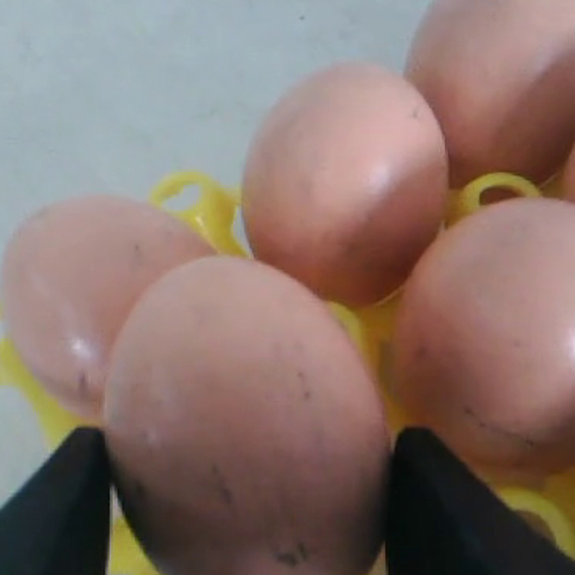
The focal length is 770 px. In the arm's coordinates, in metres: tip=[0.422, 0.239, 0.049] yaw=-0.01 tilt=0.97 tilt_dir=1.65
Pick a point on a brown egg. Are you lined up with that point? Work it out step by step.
Brown egg: at (242, 381)
Going straight down, the gripper lands at: (252, 482)
Offset right in the picture ≈ 0.002 m
Offset up in the picture ≈ 0.003 m
Picture right, in the arm's axes = (cos(yaw), sin(yaw)) = (cos(-0.01), sin(-0.01)) = (1.000, -0.010)
Picture up, in the arm's axes = (-sin(yaw), cos(yaw)) = (0.010, 1.000)
Move = offset right × picture right + offset up × picture up = 0.002 × (1.000, -0.010) + 0.003 × (0.010, 1.000) = (0.002, 0.003) m
Target = tip + move = (0.422, 0.239) + (0.002, 0.003) = (0.424, 0.242) m
Distance to move = √(0.002² + 0.003²) = 0.004 m
Lined up (within 0.02 m)? 0.004 < 0.02, so yes
